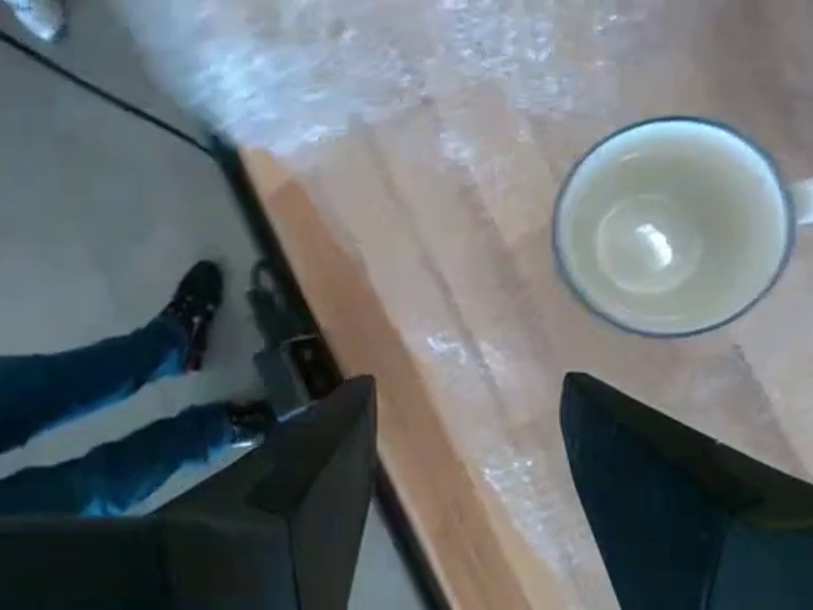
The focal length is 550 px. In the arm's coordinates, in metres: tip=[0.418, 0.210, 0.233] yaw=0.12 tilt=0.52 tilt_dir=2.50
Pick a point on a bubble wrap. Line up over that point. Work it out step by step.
Bubble wrap: at (458, 94)
Where the gripper would land: (593, 336)
Offset right in the image ≈ -0.081 m
Offset up in the image ≈ 0.149 m
Image right, in the arm's axes = (cos(yaw), sin(yaw)) = (cos(0.12), sin(0.12)) = (0.993, 0.120)
Image up, in the arm's axes = (-sin(yaw), cos(yaw)) = (-0.120, 0.993)
Move = offset right × image right + offset up × image up = -0.081 × (0.993, 0.120) + 0.149 × (-0.120, 0.993) = (-0.098, 0.138) m
New position = tip + move = (0.418, 0.210) + (-0.098, 0.138) = (0.320, 0.348) m
Length of the move = √((-0.098)² + 0.138²) = 0.169 m
Lined up already (within 0.02 m)? 0.169 ≥ 0.02, so no
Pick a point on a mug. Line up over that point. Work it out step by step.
Mug: at (681, 210)
Where the gripper would land: (593, 336)
Offset right in the image ≈ 0.047 m
Offset up in the image ≈ 0.071 m
Image right, in the arm's axes = (cos(yaw), sin(yaw)) = (cos(0.12), sin(0.12)) = (0.993, 0.120)
Image up, in the arm's axes = (-sin(yaw), cos(yaw)) = (-0.120, 0.993)
Move = offset right × image right + offset up × image up = 0.047 × (0.993, 0.120) + 0.071 × (-0.120, 0.993) = (0.038, 0.076) m
New position = tip + move = (0.418, 0.210) + (0.038, 0.076) = (0.456, 0.286) m
Length of the move = √(0.038² + 0.076²) = 0.085 m
Lined up already (within 0.02 m)? 0.085 ≥ 0.02, so no
